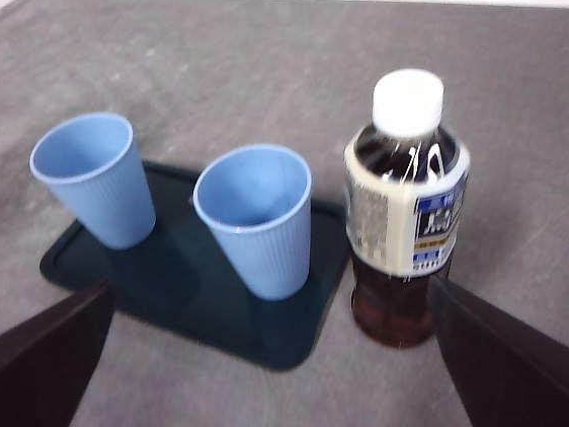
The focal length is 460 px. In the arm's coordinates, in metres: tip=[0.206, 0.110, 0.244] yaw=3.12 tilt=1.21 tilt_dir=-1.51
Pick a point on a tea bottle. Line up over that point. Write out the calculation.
Tea bottle: at (406, 208)
Going straight down, the gripper lands: below the picture
Gap right in the picture ~ 0.053 m
Gap up in the picture ~ 0.083 m
Picture right, in the arm's axes = (cos(yaw), sin(yaw)) = (cos(3.12), sin(3.12)) = (-1.000, 0.022)
Picture up, in the arm's axes = (-sin(yaw), cos(yaw)) = (-0.022, -1.000)
Move = gap right * picture right + gap up * picture up = 0.053 * (-1.000, 0.022) + 0.083 * (-0.022, -1.000) = (-0.055, -0.082) m
Target = tip + move = (0.206, 0.110) + (-0.055, -0.082) = (0.151, 0.028) m
Length of the move = sqrt((-0.055)**2 + (-0.082)**2) = 0.099 m
Already lined up (within 0.02 m)? 0.099 >= 0.02, so no
